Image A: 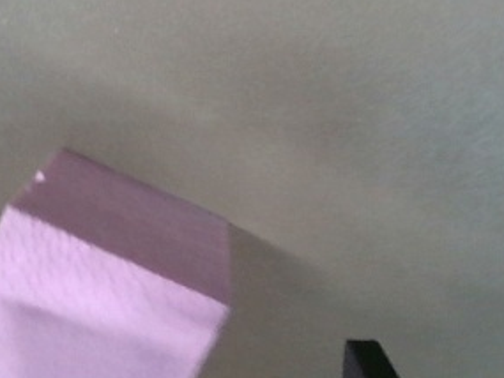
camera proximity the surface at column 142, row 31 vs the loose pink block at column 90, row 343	The loose pink block at column 90, row 343
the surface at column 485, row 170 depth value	23.3 centimetres
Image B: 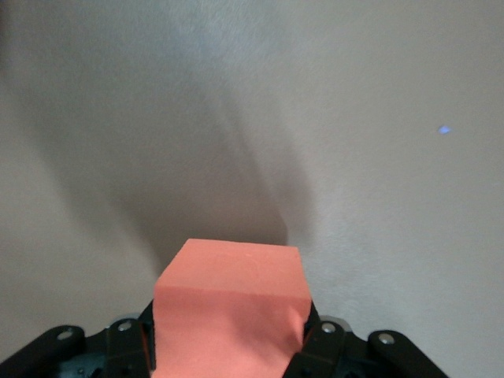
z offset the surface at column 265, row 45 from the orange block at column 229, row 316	5.1 centimetres
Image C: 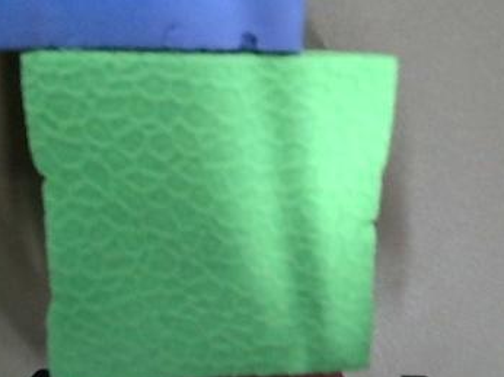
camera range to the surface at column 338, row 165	9.1 centimetres
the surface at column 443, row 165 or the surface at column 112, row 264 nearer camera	The surface at column 112, row 264
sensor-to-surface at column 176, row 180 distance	9.0 centimetres
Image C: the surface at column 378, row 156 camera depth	9.1 centimetres
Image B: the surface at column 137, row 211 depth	18.3 centimetres
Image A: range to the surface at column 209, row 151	22.6 centimetres
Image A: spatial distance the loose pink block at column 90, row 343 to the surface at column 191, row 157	7.4 centimetres
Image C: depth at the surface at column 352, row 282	9.7 centimetres
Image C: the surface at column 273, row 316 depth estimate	9.7 centimetres
